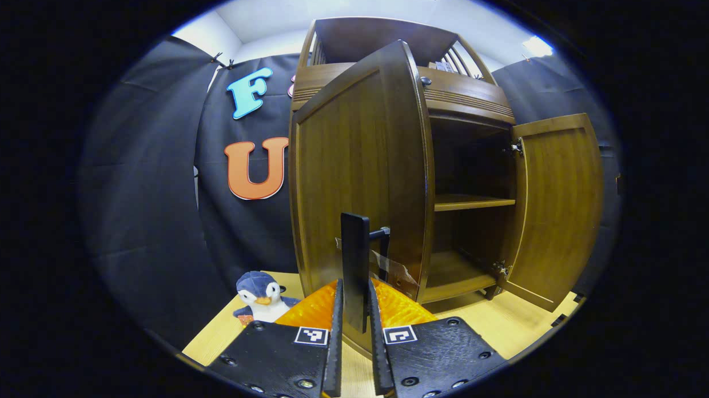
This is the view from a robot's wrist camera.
<question>The plush penguin near (261, 295) is less than 20 centimeters from camera, true? Return JSON.</question>
<answer>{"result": false}</answer>
<question>Point (287, 304) is how far from the camera? (in centimeters) Roughly is fine. Return JSON.</question>
<answer>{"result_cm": 35}</answer>
<question>Out of point (298, 105) and point (210, 193), which one is the farther away? Return JSON.</question>
<answer>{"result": "point (210, 193)"}</answer>
<question>So which is further, point (403, 219) or point (444, 177)? Return JSON.</question>
<answer>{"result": "point (444, 177)"}</answer>
